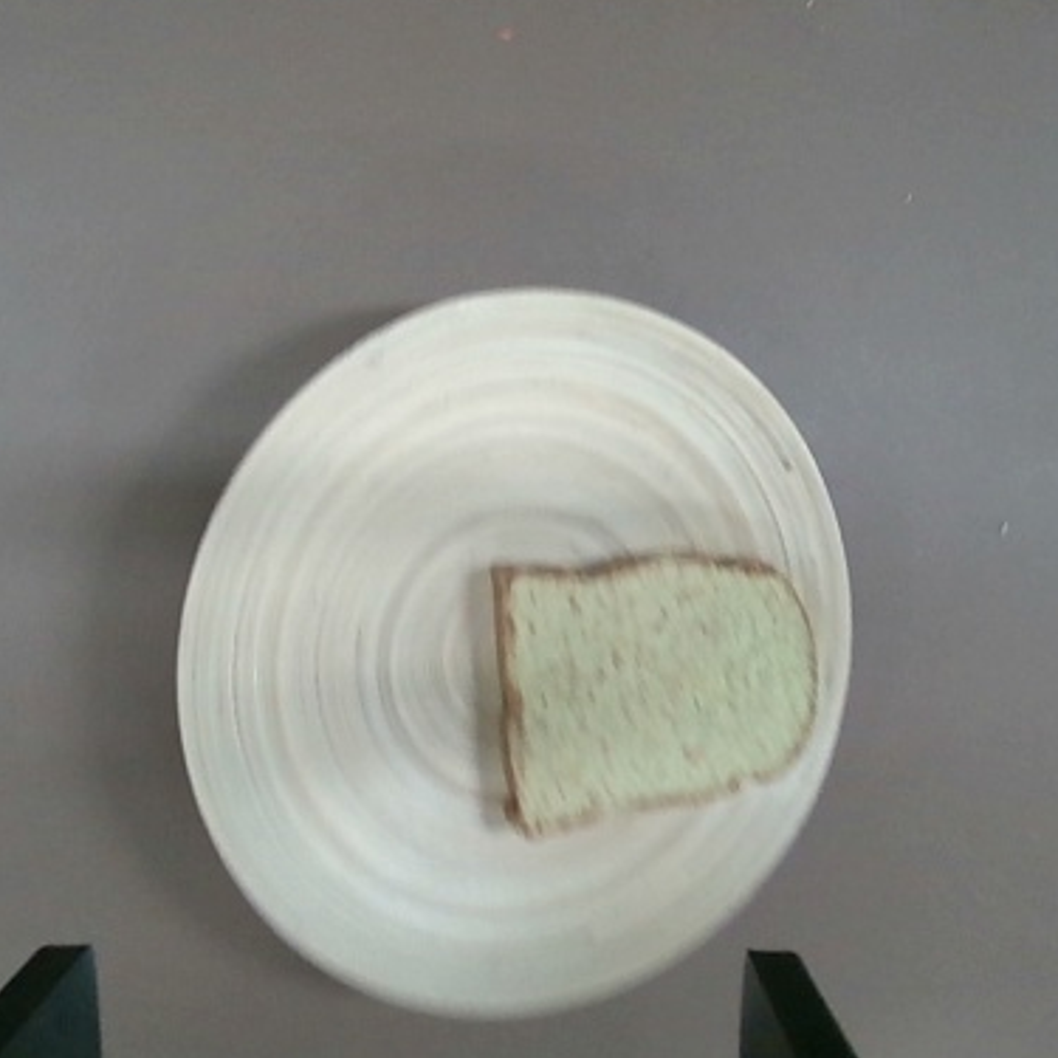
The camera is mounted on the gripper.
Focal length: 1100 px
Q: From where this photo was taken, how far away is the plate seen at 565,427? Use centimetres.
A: Around 46.3 cm.
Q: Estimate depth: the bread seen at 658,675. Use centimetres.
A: Maybe 48.1 cm.
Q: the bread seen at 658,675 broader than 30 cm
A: no
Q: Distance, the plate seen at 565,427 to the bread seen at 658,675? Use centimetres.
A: ~11.6 cm
